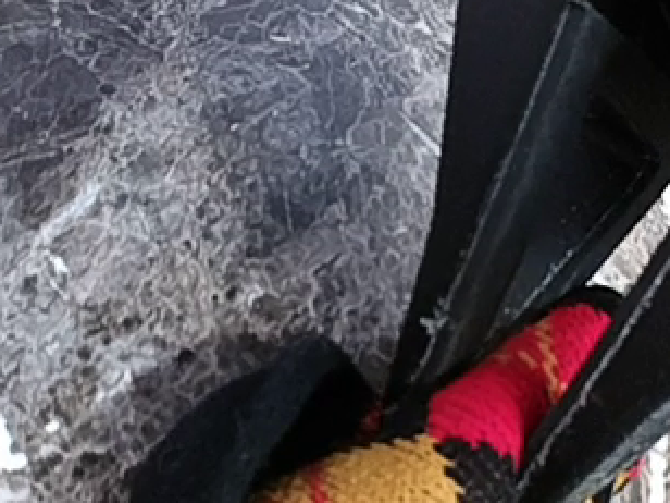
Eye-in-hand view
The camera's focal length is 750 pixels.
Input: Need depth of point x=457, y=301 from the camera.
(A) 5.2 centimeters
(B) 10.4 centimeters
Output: (B) 10.4 centimeters
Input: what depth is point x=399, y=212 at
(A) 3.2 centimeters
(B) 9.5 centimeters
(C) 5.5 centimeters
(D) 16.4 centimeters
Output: (D) 16.4 centimeters
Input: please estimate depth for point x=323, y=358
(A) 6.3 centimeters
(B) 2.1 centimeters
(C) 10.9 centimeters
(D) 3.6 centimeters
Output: (C) 10.9 centimeters
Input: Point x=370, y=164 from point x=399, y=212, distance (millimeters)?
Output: 13 millimeters
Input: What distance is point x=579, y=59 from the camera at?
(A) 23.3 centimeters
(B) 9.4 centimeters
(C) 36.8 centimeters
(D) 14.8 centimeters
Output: (B) 9.4 centimeters
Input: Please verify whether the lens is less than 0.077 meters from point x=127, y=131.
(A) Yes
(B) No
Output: (B) No
